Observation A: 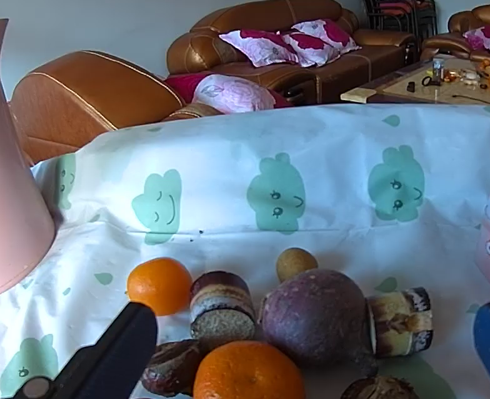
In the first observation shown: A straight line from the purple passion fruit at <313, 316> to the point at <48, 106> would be 1334 mm long.
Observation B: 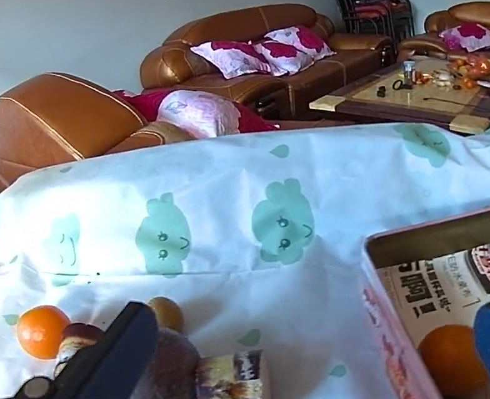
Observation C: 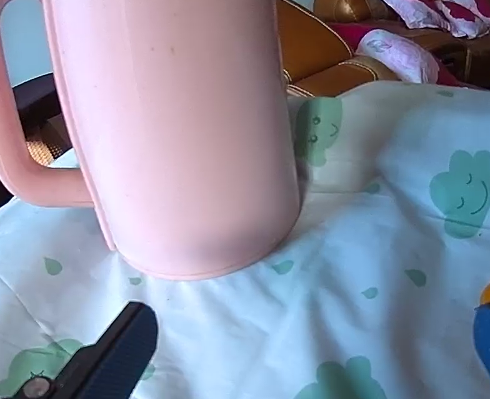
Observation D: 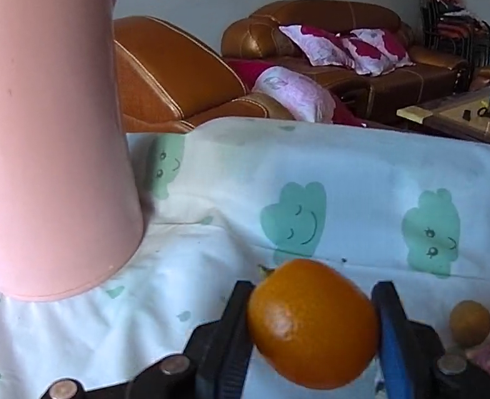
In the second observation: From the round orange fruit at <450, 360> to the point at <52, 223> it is 312 mm.
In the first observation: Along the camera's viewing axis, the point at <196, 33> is 2477 mm out.
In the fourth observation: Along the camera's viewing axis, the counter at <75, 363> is 179 mm out.
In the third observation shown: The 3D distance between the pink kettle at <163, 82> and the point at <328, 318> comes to 136 mm.
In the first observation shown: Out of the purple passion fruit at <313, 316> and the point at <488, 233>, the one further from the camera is the point at <488, 233>.
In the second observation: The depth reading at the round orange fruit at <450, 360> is 138 mm.
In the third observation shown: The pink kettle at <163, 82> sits 165 mm from the camera.
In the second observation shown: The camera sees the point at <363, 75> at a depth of 2897 mm.
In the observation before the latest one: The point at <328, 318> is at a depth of 179 mm.
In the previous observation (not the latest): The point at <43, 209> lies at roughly 260 mm from the camera.
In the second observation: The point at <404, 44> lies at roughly 3112 mm from the camera.
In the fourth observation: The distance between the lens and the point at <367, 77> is 2244 mm.
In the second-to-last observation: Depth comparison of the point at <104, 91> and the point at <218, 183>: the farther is the point at <218, 183>.
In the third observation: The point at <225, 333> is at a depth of 189 mm.
